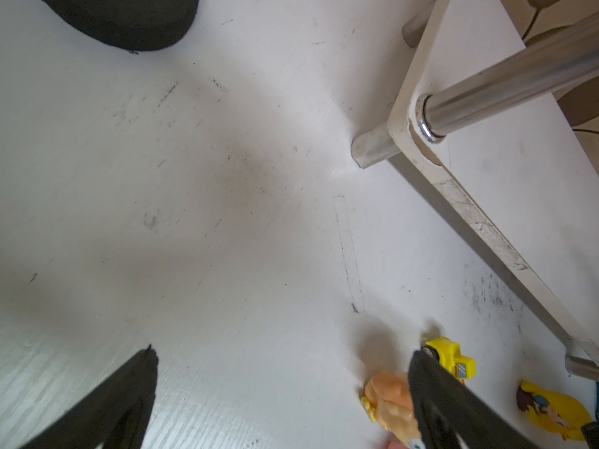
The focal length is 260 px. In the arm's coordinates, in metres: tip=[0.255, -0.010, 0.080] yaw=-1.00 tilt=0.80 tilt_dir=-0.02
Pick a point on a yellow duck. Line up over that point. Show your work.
Yellow duck: at (556, 411)
Going straight down, the gripper lands at: (226, 326)
Gap right in the picture ~ 0.372 m
Gap up in the picture ~ -0.121 m
Picture right, in the arm's axes = (cos(yaw), sin(yaw)) = (cos(-1.00), sin(-1.00)) = (0.540, -0.841)
Picture up, in the arm's axes = (-sin(yaw), cos(yaw)) = (0.841, 0.540)
Move = gap right * picture right + gap up * picture up = 0.372 * (0.540, -0.841) + (-0.121) * (0.841, 0.540) = (0.099, -0.378) m
New position = tip + move = (0.255, -0.010) + (0.099, -0.378) = (0.354, -0.388) m
Length of the move = sqrt(0.099**2 + (-0.378)**2) = 0.391 m
Lined up before moving (within 0.02 m)? 0.391 >= 0.02, so no
